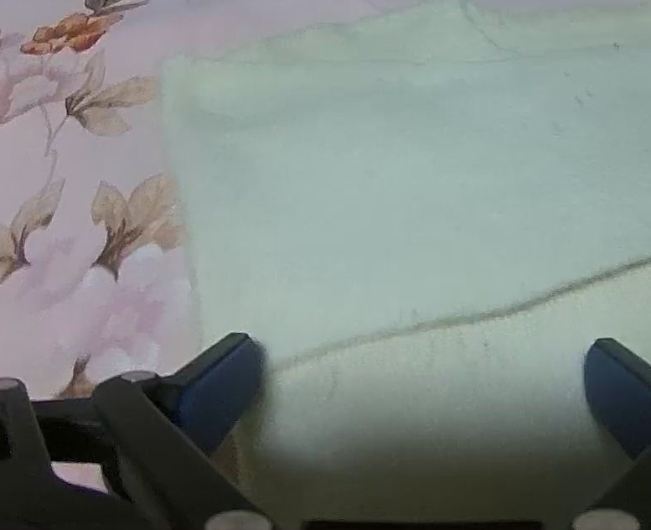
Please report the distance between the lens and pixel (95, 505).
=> 6.6 cm
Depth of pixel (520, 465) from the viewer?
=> 13.1 cm
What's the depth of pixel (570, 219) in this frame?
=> 17.6 cm
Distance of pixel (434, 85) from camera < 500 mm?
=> Yes
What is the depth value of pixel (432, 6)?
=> 27.1 cm
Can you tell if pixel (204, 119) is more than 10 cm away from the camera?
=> Yes
